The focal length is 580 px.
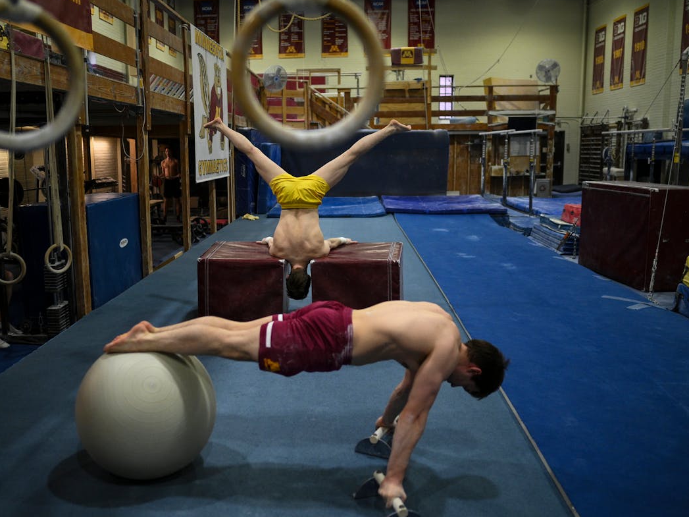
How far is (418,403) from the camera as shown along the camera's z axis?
230 centimetres

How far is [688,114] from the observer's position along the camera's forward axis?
13.4 m

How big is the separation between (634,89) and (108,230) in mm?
14902

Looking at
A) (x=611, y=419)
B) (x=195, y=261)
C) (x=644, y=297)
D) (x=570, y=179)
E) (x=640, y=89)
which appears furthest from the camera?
(x=570, y=179)

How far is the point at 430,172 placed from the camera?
39.5ft

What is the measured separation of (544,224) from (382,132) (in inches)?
233

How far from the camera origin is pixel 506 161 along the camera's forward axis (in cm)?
1179

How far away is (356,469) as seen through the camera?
2.61 m

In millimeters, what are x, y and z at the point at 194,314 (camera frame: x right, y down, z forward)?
(-1290, 480, 4872)

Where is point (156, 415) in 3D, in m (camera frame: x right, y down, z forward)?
(-0.74, 0.62, 2.24)

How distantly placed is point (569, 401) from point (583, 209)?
4.20 meters

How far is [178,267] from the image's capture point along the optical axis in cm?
660

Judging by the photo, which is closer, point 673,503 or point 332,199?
point 673,503

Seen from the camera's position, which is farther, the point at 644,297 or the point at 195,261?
the point at 195,261

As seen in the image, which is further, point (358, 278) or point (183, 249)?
point (183, 249)

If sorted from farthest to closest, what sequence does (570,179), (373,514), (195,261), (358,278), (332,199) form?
(570,179) > (332,199) > (195,261) > (358,278) > (373,514)

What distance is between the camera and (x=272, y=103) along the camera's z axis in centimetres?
1371

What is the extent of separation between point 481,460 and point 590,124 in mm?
17376

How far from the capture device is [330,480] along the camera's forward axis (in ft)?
8.25

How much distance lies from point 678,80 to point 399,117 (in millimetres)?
6339

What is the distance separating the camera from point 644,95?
1528cm

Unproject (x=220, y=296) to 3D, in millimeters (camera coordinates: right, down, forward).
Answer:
(-969, 291, 4425)

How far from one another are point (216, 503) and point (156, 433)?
374mm
